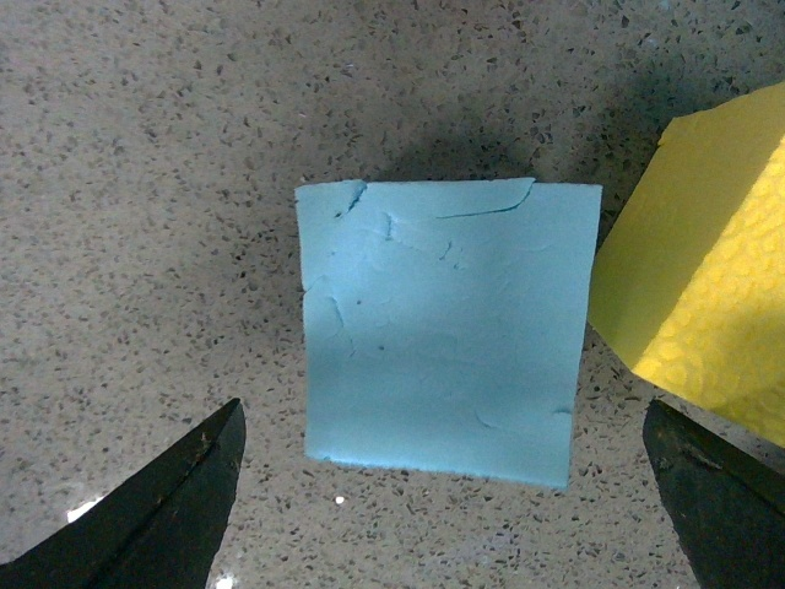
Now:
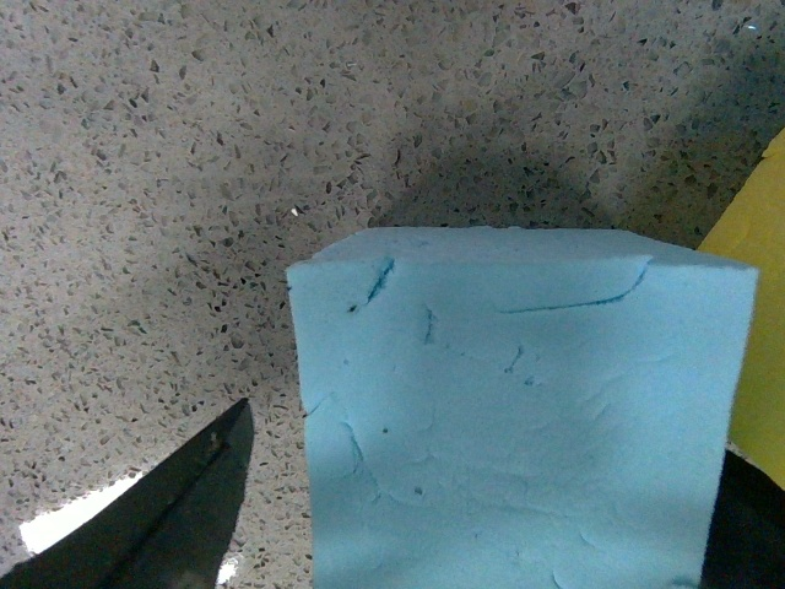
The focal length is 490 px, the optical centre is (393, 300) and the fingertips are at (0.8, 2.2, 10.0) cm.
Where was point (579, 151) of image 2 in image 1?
[524, 133]
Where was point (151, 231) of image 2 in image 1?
[188, 194]
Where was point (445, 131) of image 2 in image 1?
[421, 117]
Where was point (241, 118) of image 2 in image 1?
[263, 105]
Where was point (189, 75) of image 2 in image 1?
[224, 72]
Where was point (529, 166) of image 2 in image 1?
[485, 144]
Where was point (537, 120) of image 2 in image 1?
[491, 109]
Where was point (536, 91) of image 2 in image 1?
[490, 87]
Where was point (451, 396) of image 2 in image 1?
[404, 277]
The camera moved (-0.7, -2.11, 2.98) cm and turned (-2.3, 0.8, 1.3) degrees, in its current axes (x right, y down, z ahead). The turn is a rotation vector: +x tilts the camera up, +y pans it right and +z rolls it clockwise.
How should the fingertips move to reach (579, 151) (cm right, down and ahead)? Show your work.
In image 1: (524, 133)
Lens distortion: small
With the camera's turn undone = (524, 133) rotated by (2.3, -0.8, -1.3) degrees = (514, 108)
Shift in x = 514 - 579 = -65 px
Pixels from centre = 514 - 393 = 121 px
Depth = (focal length * move right - pixels from centre * move ahead) / shift = (490 * (-0.7) - 121 * 2.98) / (-65) = (-343 - 360.58) / (-65) = -703.58 / (-65) = 10.8 cm
Right of the camera = (x - centre x) * depth / focal length = (579 - 393) * 10.8 / 490 = 4.1 cm
Down from the camera = (y - centre y) * depth / focal length = (151 - 300) * 10.8 / 490 = -3.3 cm
Offset = (right, down, depth) - fingertips = (4.1, -3.3, 10.8) - (0.8, 2.2, 10.0) = (3.3, -5.5, 0.8) cm
Between the fingers? no
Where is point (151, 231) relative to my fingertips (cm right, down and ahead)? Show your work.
In image 1: (188, 194)
Lens distortion: small
With the camera's turn undone = (188, 194) rotated by (2.3, -0.8, -1.3) degrees = (175, 177)
Shift in y = 177 - 231 = -54 px
Pixels from centre = 177 - 300 = -123 px
Depth = (focal length * move down - pixels from centre * move ahead) / shift = (490 * (-2.11) - (-123) * 2.98) / (-54) = (-1033.9 - (-366.54)) / (-54) = -667.36 / (-54) = 12.4 cm
Right of the camera = (x - centre x) * depth / focal length = (151 - 393) * 12.4 / 490 = -6.1 cm
Down from the camera = (y - centre y) * depth / focal length = (231 - 300) * 12.4 / 490 = -1.7 cm
Offset = (right, down, depth) - fingertips = (-6.1, -1.7, 12.4) - (0.8, 2.2, 10.0) = (-6.9, -3.9, 2.4) cm
Between the fingers? no
